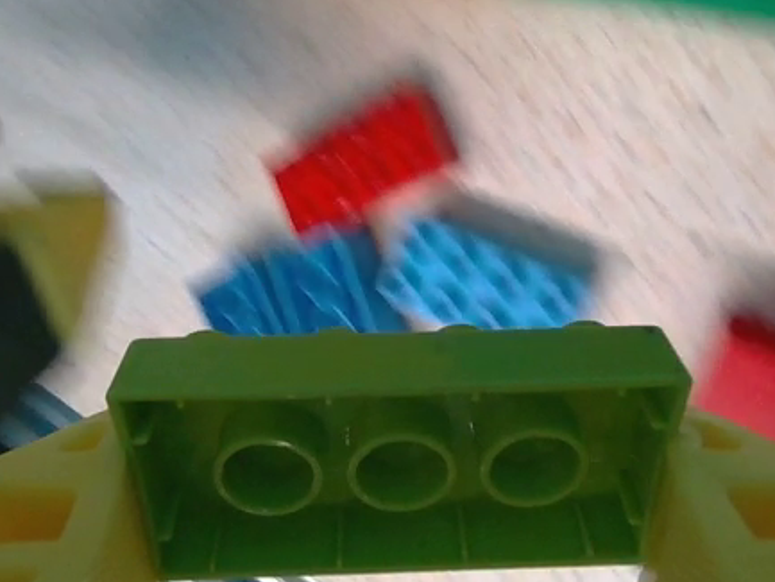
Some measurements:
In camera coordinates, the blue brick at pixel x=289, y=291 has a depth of twenty-five centimetres.
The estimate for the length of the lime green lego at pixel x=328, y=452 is six centimetres.
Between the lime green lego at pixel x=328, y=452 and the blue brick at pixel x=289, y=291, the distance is seventeen centimetres.
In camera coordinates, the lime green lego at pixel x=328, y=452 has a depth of eight centimetres.
